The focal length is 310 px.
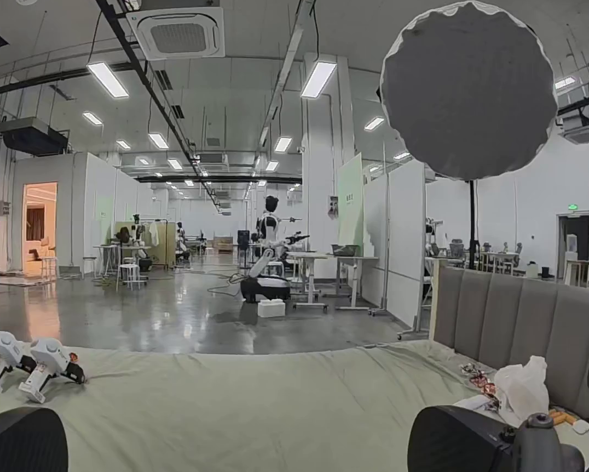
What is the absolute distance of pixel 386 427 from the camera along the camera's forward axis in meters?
0.686

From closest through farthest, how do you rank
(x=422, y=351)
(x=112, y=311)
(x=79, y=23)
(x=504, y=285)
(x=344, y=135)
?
(x=504, y=285) < (x=422, y=351) < (x=112, y=311) < (x=79, y=23) < (x=344, y=135)

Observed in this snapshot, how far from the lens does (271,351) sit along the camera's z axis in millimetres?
2520

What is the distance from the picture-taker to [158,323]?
3.159 m

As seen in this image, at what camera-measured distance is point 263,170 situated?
7.775m

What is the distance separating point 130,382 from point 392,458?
799mm

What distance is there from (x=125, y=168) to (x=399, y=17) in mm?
7143

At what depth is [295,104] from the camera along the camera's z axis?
7042 mm

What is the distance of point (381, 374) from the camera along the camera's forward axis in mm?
1018

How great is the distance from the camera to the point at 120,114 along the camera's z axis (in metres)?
6.679

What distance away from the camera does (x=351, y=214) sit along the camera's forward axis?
4.467m

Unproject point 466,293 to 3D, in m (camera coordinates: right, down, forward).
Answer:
(0.725, 0.220, 1.170)

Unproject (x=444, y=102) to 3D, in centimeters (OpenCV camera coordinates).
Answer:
(68.2, -58.5, 121.9)

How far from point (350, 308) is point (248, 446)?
3668 millimetres

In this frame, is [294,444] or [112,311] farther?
[112,311]

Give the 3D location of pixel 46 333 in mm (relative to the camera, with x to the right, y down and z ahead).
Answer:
(-2469, 970, 2331)

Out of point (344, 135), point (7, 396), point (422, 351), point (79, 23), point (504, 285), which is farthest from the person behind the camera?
point (344, 135)

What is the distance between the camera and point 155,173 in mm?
7284

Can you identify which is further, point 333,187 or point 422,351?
point 333,187

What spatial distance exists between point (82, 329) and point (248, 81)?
6.540 metres

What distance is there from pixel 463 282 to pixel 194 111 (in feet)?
26.639

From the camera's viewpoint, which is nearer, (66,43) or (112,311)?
(112,311)

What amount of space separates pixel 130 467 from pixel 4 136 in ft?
24.726
